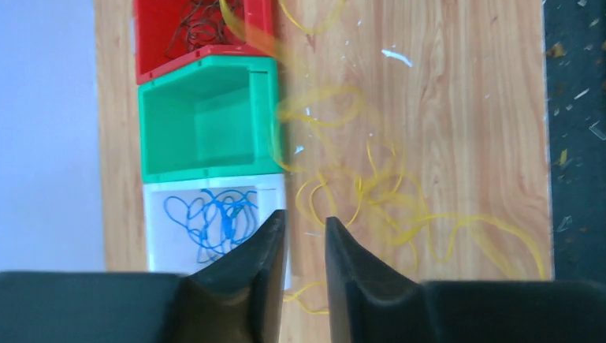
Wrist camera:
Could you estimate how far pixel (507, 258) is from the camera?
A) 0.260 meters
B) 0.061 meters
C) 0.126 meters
A
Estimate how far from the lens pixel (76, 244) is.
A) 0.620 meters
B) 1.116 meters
A
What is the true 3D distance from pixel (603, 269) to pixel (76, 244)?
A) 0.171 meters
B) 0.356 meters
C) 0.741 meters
C
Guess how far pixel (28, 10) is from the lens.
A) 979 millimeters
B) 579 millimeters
B
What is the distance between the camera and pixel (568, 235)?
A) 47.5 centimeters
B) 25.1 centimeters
B
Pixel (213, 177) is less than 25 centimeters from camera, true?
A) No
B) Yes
A
